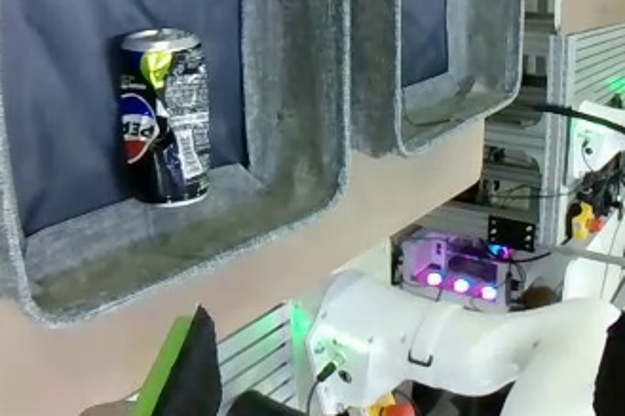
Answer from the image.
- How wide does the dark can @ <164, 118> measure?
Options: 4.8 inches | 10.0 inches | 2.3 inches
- 2.3 inches
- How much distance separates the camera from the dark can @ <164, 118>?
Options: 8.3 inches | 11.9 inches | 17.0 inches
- 17.0 inches
